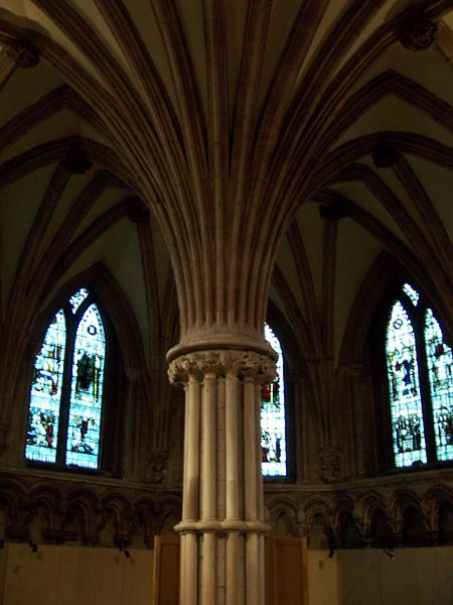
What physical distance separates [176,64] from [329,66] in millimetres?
2393

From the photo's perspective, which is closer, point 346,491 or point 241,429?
point 241,429

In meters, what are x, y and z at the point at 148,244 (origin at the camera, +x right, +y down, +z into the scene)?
(-1.79, -1.33, 18.83)

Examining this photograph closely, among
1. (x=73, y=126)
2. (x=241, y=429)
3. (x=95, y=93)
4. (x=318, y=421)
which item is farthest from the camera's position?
(x=318, y=421)

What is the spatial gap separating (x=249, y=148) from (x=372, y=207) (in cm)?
609

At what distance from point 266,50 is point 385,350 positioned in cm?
898

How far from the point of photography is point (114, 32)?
12438mm

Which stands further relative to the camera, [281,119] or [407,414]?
[407,414]

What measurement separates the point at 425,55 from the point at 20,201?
28.3 feet

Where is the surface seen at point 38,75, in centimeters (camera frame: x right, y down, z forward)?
(-333, -403, 1457)

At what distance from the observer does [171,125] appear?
1282cm

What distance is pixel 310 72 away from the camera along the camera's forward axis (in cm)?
1286

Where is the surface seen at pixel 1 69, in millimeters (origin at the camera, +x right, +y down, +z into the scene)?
(-3828, -3965, 13969)

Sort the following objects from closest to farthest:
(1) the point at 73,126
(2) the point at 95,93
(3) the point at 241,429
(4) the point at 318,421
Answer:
(3) the point at 241,429 < (2) the point at 95,93 < (1) the point at 73,126 < (4) the point at 318,421

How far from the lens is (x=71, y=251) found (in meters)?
18.0

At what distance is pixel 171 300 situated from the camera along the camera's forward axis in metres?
19.2

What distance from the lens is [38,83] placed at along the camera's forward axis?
580 inches

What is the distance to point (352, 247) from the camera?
19.3 meters

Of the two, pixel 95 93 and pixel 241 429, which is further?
pixel 95 93

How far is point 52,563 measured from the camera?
16562 millimetres

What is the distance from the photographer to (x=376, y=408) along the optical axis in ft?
62.5

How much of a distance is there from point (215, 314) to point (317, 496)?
309 inches

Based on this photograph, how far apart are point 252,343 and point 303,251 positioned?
7.44 meters
